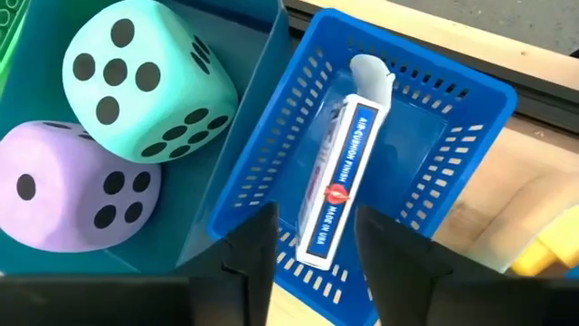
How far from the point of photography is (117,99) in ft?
0.554

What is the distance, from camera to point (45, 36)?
0.710ft

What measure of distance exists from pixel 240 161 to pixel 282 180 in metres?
0.060

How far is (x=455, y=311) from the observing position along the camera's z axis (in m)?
0.051

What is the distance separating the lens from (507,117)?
137mm

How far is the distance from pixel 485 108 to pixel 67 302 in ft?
0.589

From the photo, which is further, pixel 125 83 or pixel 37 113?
pixel 37 113

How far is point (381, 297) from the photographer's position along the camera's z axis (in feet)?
0.269

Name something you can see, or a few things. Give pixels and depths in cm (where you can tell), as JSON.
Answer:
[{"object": "cyan dotted die", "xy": [136, 77], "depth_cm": 16.6}, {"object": "small blue basket", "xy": [452, 136], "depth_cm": 18.0}, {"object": "purple die", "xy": [73, 185], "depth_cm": 17.9}, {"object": "long white printed box", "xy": [342, 172]}]

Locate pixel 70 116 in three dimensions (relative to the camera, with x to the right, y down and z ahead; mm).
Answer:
(-191, -42, 254)

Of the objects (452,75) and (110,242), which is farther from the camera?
(110,242)

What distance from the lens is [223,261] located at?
63 mm

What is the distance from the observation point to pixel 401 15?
8.09 inches

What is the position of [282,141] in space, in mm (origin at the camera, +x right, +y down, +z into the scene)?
(-5, -15, 200)

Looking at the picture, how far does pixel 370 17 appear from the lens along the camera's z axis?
21.1 cm

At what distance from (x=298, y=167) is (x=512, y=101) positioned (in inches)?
5.27

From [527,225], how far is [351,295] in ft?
0.326

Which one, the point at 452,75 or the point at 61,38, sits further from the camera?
the point at 61,38
